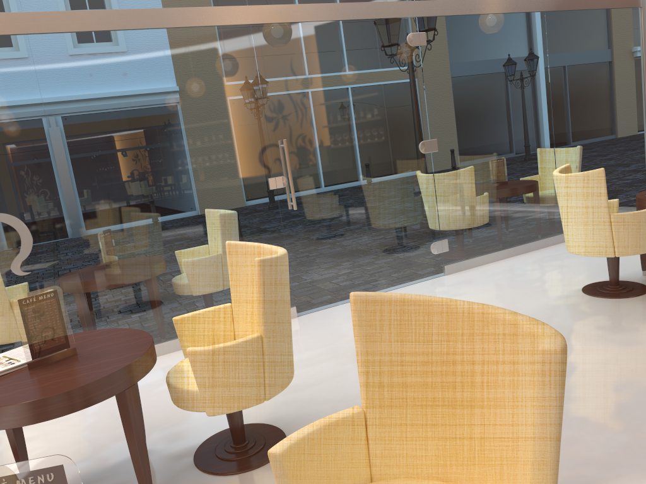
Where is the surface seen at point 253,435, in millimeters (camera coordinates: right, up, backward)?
(-363, -1018, -2936)

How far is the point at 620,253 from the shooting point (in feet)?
13.4

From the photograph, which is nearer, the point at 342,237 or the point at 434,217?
the point at 342,237

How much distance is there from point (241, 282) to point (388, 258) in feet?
8.25

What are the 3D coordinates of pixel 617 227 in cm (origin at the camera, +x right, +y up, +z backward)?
(213, 10, -404)

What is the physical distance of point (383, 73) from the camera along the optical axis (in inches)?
201

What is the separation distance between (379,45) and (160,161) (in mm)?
2237

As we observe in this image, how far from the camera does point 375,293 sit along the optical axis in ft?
5.42

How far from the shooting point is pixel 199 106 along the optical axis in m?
4.43

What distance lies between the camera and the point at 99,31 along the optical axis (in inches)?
160

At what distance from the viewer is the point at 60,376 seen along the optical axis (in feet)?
7.58

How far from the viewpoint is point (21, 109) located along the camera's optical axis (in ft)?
12.8

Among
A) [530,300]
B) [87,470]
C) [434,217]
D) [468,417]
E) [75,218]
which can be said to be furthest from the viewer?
[434,217]

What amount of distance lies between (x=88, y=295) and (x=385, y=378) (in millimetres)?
3207

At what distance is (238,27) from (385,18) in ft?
4.62

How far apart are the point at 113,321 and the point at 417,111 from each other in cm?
328

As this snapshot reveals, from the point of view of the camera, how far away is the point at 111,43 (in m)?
4.10

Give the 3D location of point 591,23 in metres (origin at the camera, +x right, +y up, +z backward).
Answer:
(2.97, 2.42, -6.19)

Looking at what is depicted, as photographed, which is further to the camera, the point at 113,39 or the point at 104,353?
the point at 113,39

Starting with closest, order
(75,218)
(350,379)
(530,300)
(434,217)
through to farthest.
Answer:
(350,379) → (75,218) → (530,300) → (434,217)

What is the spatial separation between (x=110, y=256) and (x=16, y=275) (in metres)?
0.64

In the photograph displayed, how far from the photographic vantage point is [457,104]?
5.51 m

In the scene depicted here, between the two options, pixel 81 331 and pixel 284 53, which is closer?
pixel 81 331
